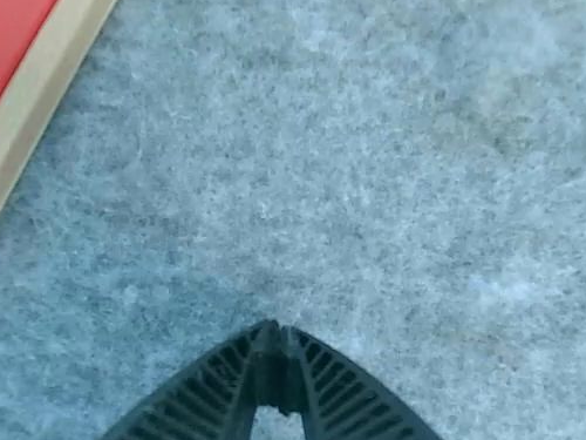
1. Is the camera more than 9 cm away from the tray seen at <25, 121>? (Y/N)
Y
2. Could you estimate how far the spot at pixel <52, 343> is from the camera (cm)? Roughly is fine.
Approximately 14 cm.
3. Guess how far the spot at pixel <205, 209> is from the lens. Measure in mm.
It's 147 mm away.
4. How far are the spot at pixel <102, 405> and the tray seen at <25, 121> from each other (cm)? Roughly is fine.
That's roughly 8 cm.
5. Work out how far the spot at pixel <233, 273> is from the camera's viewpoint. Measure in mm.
Somewhere near 142 mm.
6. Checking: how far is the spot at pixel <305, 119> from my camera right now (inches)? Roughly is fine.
That's 6 in.
